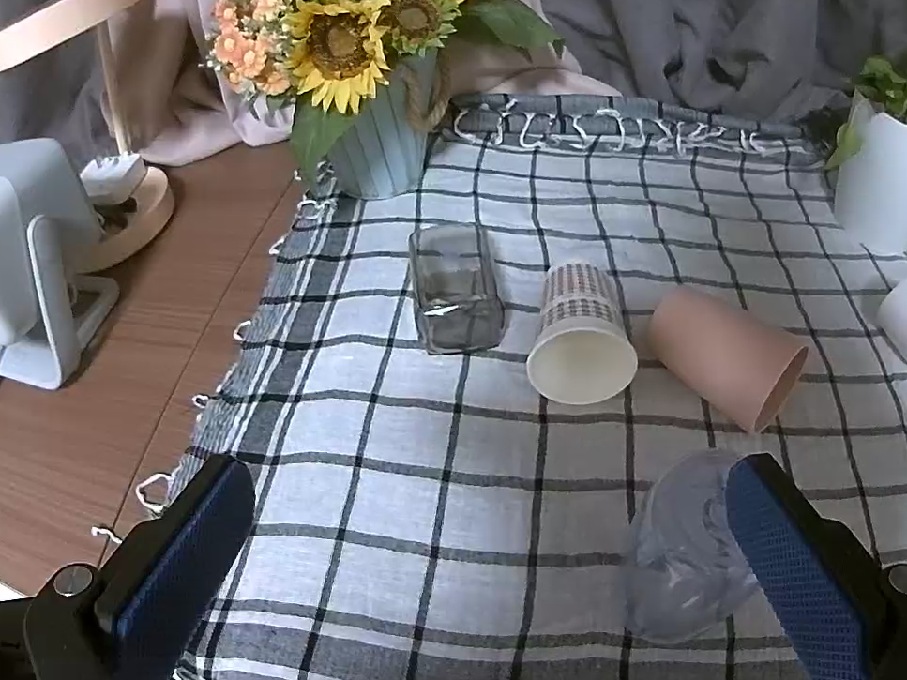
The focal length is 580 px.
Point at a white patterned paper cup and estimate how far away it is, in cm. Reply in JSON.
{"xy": [581, 335], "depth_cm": 37.2}
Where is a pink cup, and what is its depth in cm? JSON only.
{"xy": [726, 354], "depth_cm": 36.0}
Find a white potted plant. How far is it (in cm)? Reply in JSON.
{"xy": [904, 157], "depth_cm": 44.1}
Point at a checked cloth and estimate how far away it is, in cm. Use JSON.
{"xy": [402, 504], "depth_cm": 34.8}
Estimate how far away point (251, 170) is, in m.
0.67
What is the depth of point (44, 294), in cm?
36.8
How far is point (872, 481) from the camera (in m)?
0.34
